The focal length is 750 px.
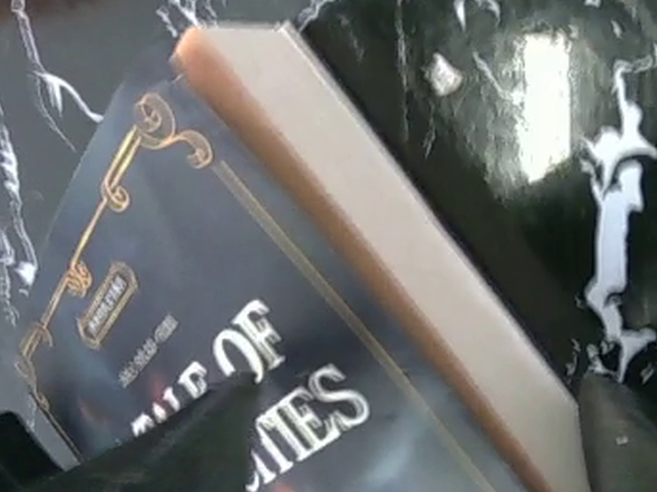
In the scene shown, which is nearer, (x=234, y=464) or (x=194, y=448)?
(x=194, y=448)

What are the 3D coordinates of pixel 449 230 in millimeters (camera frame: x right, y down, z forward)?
(25, -3, 154)

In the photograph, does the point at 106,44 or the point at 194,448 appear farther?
the point at 106,44

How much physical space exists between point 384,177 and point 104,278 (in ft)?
0.255

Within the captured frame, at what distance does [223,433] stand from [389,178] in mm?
60

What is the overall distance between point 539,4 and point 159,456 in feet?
0.314

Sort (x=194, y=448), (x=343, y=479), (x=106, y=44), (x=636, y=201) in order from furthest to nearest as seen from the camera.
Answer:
(x=106, y=44)
(x=343, y=479)
(x=636, y=201)
(x=194, y=448)

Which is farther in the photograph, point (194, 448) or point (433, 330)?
point (433, 330)

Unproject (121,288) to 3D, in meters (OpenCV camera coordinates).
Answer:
(-0.048, 0.010, 0.184)

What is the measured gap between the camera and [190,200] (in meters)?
0.158

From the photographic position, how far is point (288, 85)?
0.491ft

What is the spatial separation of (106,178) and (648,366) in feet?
0.406

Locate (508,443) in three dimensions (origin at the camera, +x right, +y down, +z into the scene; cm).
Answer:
(3.3, 3.6, 13.3)

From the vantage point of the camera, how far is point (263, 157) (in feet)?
0.463

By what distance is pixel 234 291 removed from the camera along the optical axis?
0.158 meters

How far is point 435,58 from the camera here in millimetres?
144

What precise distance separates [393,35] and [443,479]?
87 millimetres

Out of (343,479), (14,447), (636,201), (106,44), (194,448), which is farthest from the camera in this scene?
(14,447)

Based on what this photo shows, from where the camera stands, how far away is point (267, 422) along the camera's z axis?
0.168 metres

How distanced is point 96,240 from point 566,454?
0.118 m

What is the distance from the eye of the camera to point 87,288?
19.5cm

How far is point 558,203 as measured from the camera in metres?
0.138

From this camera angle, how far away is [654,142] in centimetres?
12.4
